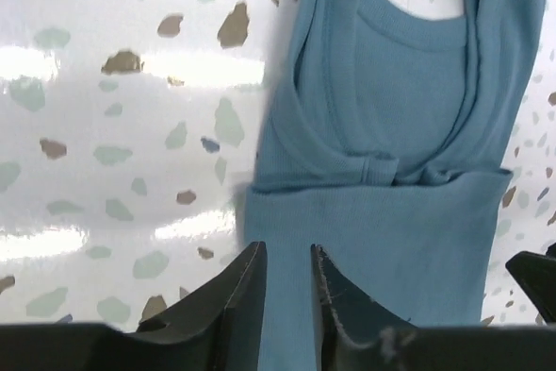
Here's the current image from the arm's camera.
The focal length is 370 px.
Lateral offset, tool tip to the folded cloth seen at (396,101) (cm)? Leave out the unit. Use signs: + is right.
6.8
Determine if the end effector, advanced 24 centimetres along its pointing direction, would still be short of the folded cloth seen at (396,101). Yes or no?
no
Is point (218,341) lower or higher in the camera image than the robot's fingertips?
lower
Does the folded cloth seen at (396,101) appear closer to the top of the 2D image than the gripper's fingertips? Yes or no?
yes
